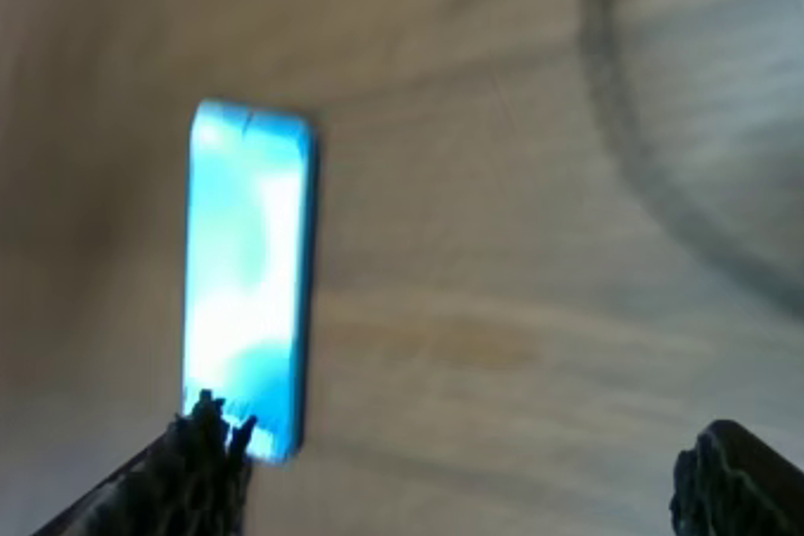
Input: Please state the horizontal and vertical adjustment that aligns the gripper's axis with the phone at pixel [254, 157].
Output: 10.5 centimeters to the left, then 6.8 centimeters down.
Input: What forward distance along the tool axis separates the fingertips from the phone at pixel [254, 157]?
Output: 25.1 centimeters.
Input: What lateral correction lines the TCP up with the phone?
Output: 10.5 centimeters to the left.
